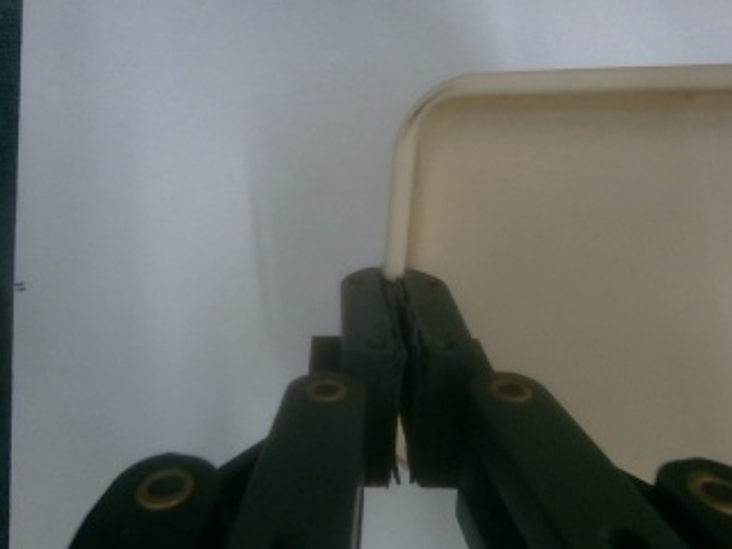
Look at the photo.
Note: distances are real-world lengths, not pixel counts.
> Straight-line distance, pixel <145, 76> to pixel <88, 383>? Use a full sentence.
The segment joining pixel <145, 76> and pixel <88, 383> has a length of 10.3cm.
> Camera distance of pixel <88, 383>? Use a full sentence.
Relative to the camera, pixel <88, 383> sits at a depth of 14.2cm.
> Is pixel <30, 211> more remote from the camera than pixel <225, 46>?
No.
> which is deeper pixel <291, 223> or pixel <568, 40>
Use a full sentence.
Of pixel <291, 223> and pixel <568, 40>, the camera is farther from pixel <568, 40>.
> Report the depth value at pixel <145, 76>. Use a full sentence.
In this image, the depth of pixel <145, 76> is roughly 16.6cm.
